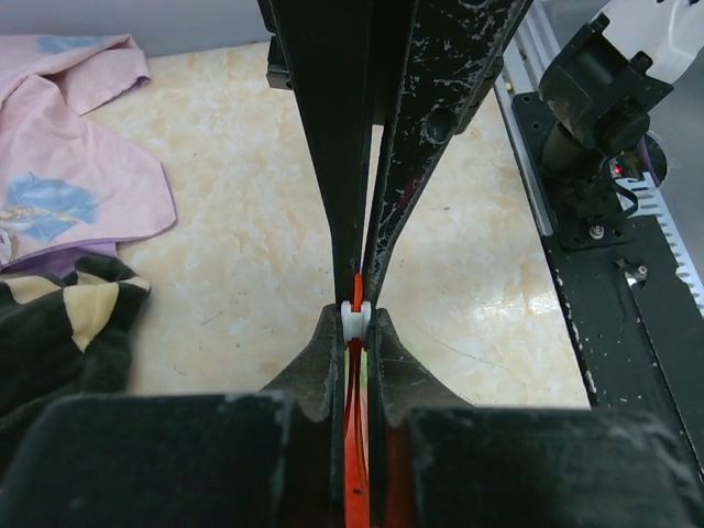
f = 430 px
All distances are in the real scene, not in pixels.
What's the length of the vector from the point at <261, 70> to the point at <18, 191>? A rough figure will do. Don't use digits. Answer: Thirty centimetres
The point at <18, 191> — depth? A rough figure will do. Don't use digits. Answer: Forty-two centimetres
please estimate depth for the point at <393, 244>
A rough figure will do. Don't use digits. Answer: Thirteen centimetres
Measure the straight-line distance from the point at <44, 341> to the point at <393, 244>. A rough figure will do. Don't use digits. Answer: Thirty-one centimetres
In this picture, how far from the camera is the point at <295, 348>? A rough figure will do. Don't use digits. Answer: Forty centimetres
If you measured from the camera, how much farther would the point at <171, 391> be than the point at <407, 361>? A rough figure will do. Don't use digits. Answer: Twenty-nine centimetres
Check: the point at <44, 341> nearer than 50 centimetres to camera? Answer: Yes
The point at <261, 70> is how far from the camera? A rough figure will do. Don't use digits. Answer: Fifty-four centimetres
